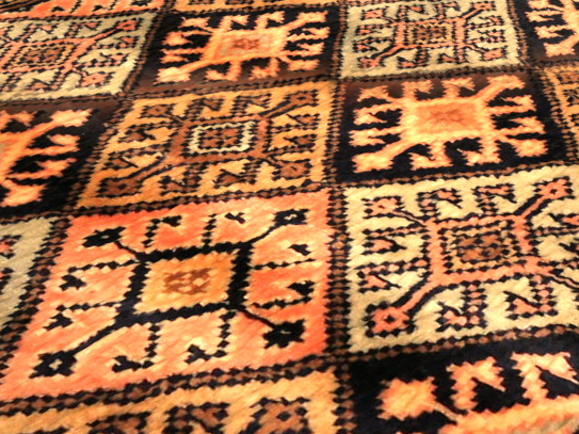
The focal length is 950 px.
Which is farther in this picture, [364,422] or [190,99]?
[190,99]

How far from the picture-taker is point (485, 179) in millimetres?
2605

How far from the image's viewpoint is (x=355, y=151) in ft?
8.97

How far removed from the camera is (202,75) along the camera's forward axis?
10.4 feet

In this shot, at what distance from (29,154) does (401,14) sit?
1614 millimetres

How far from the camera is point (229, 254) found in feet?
7.60

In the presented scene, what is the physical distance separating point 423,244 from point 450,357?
41 centimetres

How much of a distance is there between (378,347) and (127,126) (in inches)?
47.7

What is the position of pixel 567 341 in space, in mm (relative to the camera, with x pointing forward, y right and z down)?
(2035, 606, 272)

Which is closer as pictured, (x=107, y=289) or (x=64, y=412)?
(x=64, y=412)

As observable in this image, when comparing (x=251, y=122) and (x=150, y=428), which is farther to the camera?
(x=251, y=122)

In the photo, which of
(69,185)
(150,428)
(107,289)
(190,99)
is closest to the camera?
(150,428)

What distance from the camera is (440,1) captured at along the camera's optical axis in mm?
3780

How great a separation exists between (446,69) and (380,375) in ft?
5.10

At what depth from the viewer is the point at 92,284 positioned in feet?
7.28

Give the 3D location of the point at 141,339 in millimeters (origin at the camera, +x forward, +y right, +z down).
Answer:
(2054, -314, 260)

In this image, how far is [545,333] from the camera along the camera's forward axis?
2054mm

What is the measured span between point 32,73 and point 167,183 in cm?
87

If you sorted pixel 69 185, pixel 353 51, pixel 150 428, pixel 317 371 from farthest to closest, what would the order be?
1. pixel 353 51
2. pixel 69 185
3. pixel 317 371
4. pixel 150 428

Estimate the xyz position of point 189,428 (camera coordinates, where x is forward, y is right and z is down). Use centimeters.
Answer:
(184, -19, 40)

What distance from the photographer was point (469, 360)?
1986 mm

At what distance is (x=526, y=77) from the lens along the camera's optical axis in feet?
10.4

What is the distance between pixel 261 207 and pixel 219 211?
0.36ft
